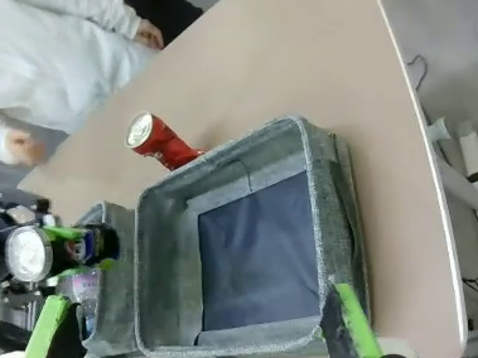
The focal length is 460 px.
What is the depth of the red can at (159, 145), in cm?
59.9
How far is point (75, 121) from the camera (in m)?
1.177
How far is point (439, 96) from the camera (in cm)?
122.8
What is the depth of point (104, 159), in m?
0.919
